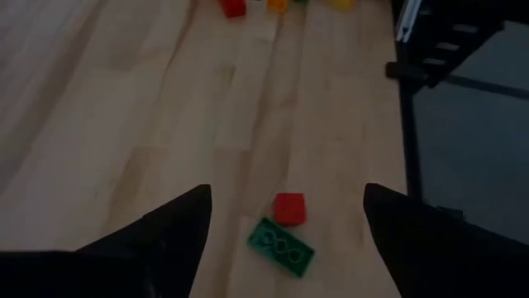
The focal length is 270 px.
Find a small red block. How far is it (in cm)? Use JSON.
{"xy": [289, 209], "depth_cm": 27.4}
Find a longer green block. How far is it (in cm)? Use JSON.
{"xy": [280, 246], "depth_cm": 26.9}
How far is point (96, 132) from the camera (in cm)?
31.9
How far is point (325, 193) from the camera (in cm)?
31.7
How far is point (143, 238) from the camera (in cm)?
6.3
